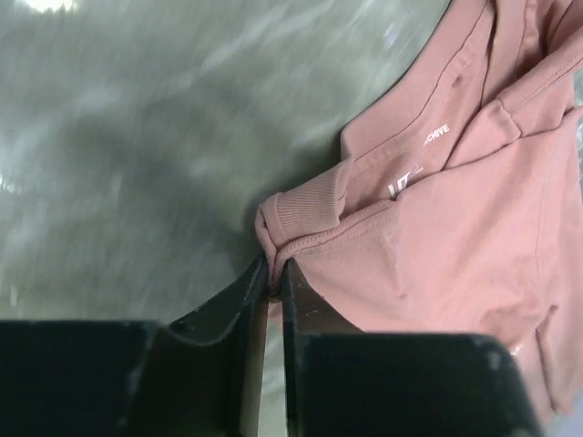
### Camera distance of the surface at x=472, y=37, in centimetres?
17.9

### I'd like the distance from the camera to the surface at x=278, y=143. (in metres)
0.149

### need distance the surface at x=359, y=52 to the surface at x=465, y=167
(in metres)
0.103

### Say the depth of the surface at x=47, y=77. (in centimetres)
10.4

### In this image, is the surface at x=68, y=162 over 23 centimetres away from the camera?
no

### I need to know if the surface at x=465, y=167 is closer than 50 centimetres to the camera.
yes

